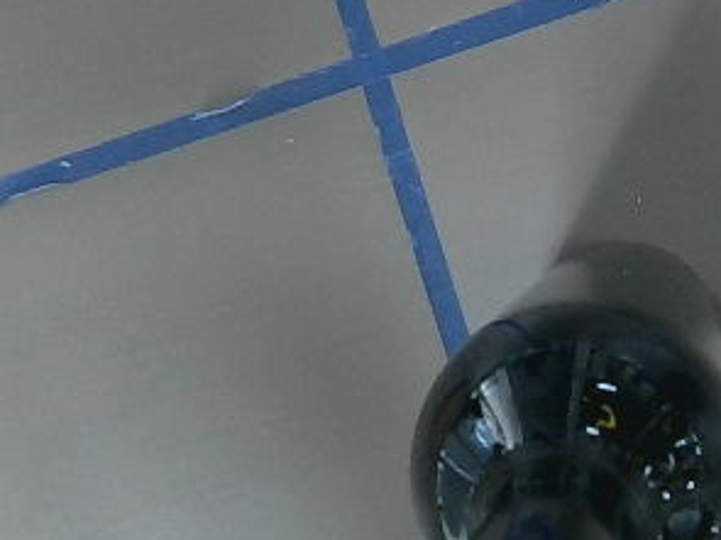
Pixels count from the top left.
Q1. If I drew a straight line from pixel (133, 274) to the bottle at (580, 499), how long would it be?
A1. approximately 26.9 centimeters

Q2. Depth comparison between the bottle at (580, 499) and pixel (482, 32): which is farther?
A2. pixel (482, 32)

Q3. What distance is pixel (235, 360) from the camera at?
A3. approximately 43.3 centimeters

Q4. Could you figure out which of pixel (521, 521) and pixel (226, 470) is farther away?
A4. pixel (226, 470)

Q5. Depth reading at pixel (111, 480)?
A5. approximately 45.6 centimeters

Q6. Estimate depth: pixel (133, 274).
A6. approximately 44.2 centimeters

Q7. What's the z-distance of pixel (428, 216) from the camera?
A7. approximately 40.3 centimeters

